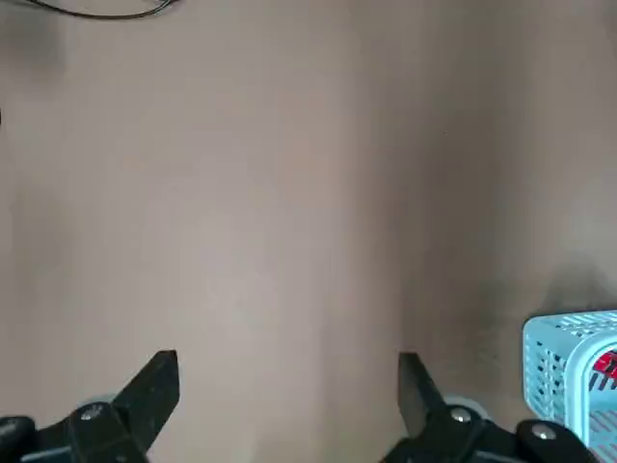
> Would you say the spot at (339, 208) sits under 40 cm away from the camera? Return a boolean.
false
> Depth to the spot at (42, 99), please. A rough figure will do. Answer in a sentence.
The spot at (42, 99) is at a depth of 61 cm.
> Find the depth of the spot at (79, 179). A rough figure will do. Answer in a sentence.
From the lens, the spot at (79, 179) is about 62 cm away.
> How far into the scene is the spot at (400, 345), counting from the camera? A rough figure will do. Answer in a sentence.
Along the camera's viewing axis, the spot at (400, 345) is 66 cm out.
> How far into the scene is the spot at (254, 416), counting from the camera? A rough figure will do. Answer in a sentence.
Looking through the camera, the spot at (254, 416) is about 67 cm away.
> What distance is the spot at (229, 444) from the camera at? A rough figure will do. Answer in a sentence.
The spot at (229, 444) lies at roughly 67 cm from the camera.
